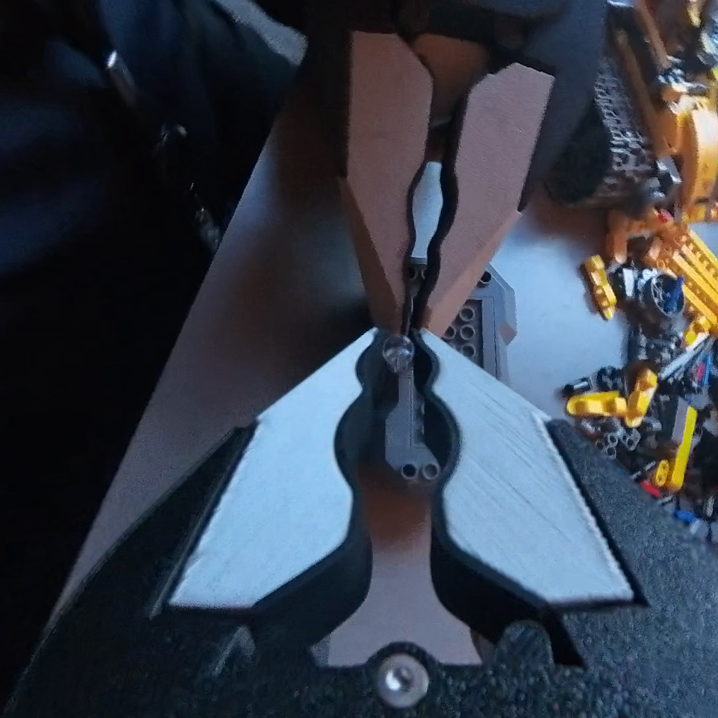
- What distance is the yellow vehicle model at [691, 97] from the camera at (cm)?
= 26.1
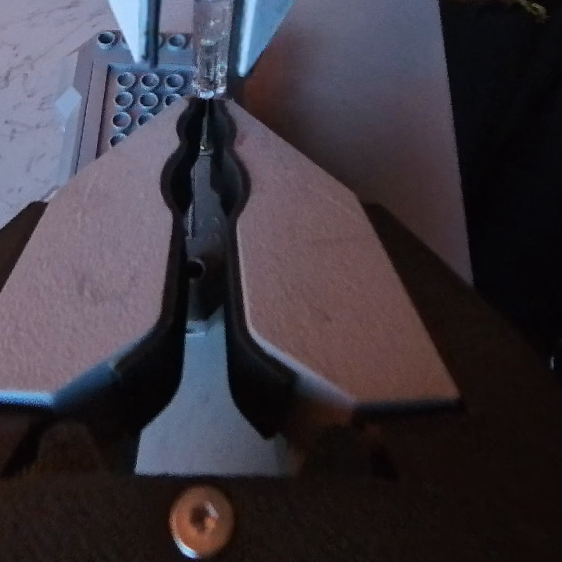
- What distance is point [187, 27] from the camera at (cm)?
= 21.2
